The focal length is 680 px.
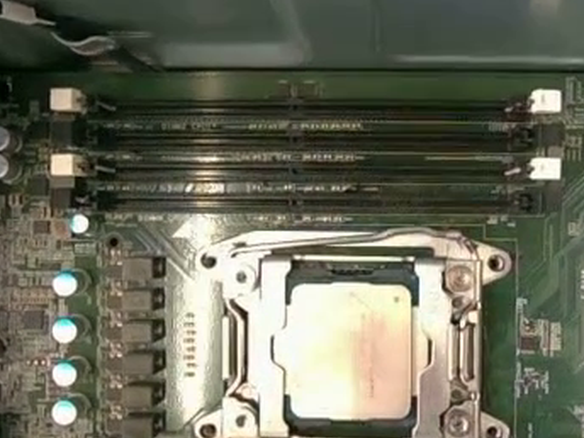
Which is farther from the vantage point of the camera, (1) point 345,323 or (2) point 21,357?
(2) point 21,357

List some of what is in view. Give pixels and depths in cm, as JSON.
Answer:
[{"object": "cpu cover", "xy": [353, 252], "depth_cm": 21.8}]

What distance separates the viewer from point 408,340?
20.9 centimetres

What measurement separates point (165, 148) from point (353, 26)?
77 mm

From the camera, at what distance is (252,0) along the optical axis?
177 millimetres

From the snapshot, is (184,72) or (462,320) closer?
(462,320)

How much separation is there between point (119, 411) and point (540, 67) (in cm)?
17.8

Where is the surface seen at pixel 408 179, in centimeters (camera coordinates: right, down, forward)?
(3.8, -1.3, 21.7)

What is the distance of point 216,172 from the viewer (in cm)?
22.7

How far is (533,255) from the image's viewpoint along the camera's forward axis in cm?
21.2

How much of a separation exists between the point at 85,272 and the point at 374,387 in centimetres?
10.2

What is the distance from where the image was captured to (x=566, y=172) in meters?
0.212

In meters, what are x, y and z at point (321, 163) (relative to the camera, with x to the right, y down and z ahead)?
(0.010, -0.018, 0.220)

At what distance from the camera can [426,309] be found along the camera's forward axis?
0.685 feet

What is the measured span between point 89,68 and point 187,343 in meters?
0.096

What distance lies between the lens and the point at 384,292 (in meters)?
0.210

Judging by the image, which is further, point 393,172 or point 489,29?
point 393,172

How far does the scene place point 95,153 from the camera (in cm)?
22.8
